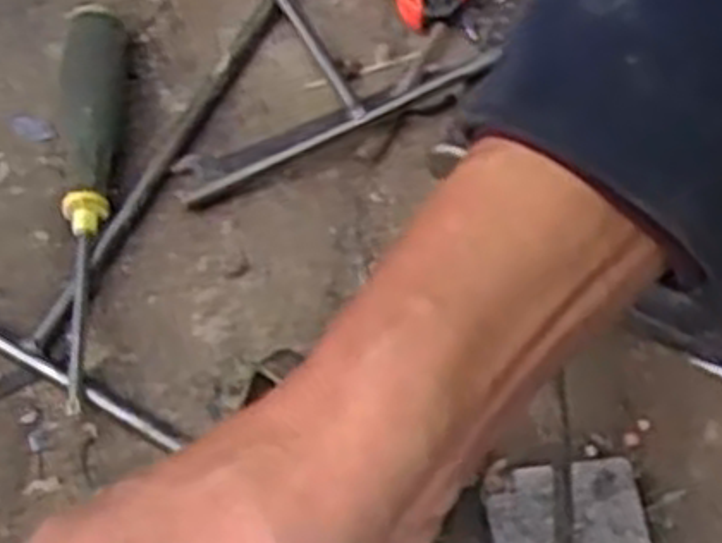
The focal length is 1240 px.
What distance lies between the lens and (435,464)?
0.926 ft

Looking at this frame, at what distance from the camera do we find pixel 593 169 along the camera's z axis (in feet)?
0.931

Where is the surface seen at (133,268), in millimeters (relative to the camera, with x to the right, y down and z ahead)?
(-105, -1, 568)

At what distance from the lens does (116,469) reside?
0.519 metres

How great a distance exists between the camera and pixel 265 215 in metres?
0.586

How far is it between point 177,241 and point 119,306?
0.140 ft

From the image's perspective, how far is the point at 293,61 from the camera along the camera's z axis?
0.638 metres

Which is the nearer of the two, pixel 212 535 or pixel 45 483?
pixel 212 535

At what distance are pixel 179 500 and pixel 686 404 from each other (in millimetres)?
331

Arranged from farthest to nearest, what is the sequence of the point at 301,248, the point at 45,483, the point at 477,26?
the point at 477,26
the point at 301,248
the point at 45,483

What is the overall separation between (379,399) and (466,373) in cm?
2.3

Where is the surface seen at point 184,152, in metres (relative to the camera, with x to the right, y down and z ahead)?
(-0.085, -0.058, 0.598)

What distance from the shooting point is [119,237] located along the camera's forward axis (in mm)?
570

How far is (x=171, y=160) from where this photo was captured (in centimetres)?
59.5

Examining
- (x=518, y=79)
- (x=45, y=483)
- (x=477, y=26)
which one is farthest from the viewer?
(x=477, y=26)

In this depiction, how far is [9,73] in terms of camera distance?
0.623 m

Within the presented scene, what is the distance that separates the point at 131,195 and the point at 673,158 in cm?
34.3

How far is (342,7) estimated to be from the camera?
0.652 meters

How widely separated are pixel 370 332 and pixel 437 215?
0.106ft

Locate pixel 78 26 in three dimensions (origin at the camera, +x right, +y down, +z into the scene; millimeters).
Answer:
(-139, -120, 605)

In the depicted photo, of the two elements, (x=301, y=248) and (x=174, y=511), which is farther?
(x=301, y=248)

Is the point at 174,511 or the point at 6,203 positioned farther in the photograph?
the point at 6,203

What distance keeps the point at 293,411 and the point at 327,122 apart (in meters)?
0.338
